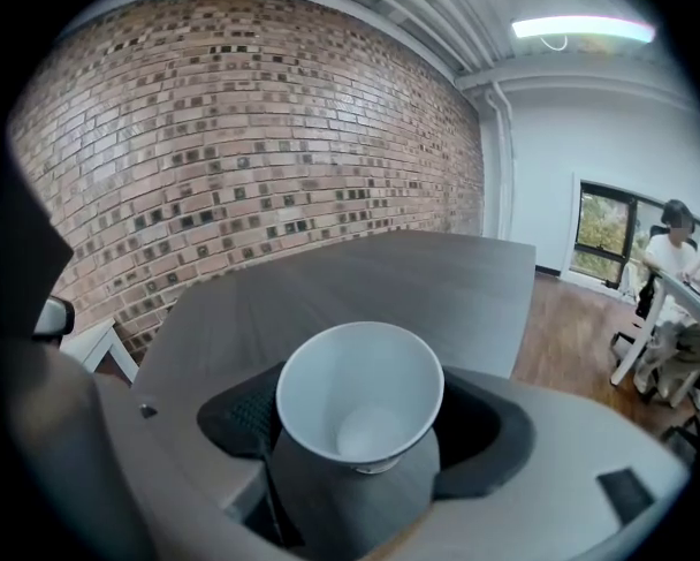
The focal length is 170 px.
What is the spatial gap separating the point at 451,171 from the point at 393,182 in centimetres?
92.8

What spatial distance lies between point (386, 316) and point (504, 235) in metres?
2.662

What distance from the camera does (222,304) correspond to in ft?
1.206

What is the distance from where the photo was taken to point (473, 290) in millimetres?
287

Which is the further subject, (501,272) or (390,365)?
(501,272)

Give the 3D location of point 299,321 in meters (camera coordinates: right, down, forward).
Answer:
(-0.082, 0.068, 0.275)

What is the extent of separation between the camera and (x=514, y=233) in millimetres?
1760

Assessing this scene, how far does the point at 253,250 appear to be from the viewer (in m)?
0.668

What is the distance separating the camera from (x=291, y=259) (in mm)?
672

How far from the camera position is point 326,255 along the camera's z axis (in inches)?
26.28

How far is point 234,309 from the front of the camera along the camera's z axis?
340mm

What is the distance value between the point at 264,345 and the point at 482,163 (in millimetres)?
3127

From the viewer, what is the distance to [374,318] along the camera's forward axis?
0.259m

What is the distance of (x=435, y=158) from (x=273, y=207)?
1375 mm

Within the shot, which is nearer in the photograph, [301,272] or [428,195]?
[301,272]

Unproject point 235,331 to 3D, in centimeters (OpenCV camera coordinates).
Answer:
(-19.9, 8.8, 26.6)

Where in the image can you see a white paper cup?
[358, 393]

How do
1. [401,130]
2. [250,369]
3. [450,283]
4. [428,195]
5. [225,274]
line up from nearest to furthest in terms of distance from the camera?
[250,369] → [450,283] → [225,274] → [401,130] → [428,195]
